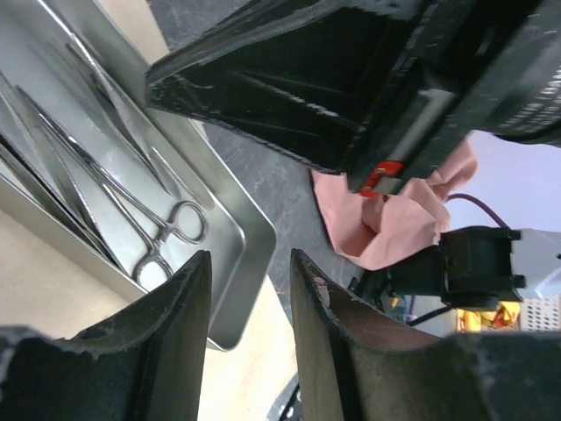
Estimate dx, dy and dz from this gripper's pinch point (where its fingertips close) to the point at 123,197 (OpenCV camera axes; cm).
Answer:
(-7.1, -2.6, 4.5)

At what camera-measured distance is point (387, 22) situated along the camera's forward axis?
11.3 centimetres

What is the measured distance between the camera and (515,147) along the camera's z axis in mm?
651

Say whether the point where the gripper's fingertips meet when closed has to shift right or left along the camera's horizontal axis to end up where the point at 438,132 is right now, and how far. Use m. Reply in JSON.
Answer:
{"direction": "right", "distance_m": 0.060}

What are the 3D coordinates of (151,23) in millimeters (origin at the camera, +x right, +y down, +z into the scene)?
(-76, -109, 216)

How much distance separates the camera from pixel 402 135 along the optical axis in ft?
0.399

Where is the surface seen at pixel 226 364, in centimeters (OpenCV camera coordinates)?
(-3.6, 10.0, 24.5)

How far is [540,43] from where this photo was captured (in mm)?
96

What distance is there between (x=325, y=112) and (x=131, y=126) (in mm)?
118

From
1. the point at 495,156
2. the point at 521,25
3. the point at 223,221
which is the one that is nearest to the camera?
the point at 521,25

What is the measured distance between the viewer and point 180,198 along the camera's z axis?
22.5 cm

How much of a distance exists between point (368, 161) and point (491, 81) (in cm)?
4.2

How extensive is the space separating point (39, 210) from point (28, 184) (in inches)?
1.07

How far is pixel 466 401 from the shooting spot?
3.3 centimetres

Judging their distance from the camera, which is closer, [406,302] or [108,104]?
[108,104]

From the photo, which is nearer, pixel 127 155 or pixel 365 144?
pixel 365 144

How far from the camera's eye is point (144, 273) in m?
0.200

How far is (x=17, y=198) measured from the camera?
0.136 metres

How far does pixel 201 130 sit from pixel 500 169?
2.000ft

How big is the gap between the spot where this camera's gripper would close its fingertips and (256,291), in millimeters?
95

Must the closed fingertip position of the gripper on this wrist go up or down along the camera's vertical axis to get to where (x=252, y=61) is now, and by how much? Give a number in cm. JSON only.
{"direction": "up", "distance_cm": 6.9}

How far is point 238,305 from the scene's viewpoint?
23.6 cm

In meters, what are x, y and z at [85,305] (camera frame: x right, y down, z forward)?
(-0.092, 0.045, 0.171)

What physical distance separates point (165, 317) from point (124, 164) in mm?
136

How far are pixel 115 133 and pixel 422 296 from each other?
42.1cm

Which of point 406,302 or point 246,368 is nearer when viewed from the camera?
point 246,368

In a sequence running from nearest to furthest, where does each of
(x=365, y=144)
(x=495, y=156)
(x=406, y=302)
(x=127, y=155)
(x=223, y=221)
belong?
(x=365, y=144) < (x=127, y=155) < (x=223, y=221) < (x=406, y=302) < (x=495, y=156)
